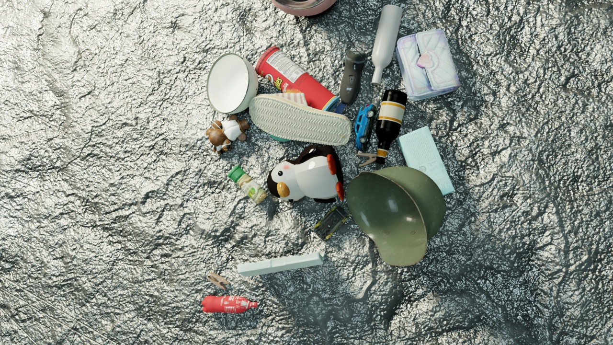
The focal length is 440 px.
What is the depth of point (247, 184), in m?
1.11
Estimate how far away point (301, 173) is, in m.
1.02
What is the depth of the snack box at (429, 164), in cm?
107.7
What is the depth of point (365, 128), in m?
1.08
